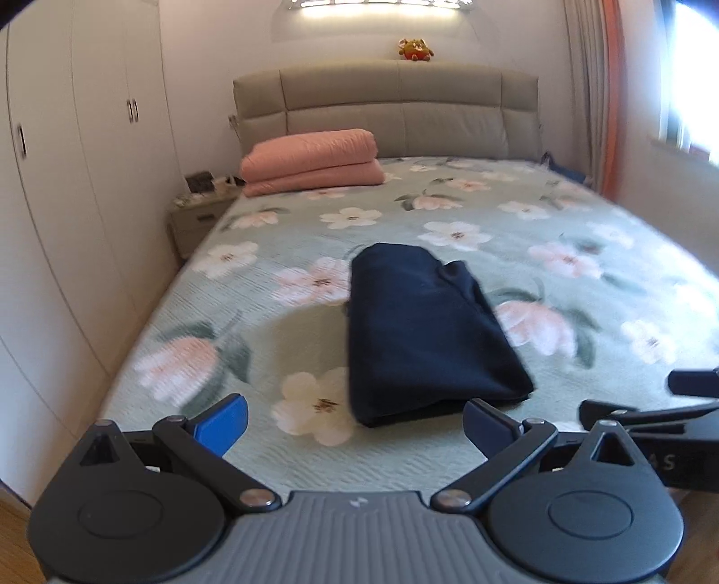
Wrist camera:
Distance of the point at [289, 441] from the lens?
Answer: Approximately 41 cm
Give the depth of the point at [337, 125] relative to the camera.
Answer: Approximately 159 cm
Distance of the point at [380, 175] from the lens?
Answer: Approximately 127 cm
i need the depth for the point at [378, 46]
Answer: Approximately 147 cm
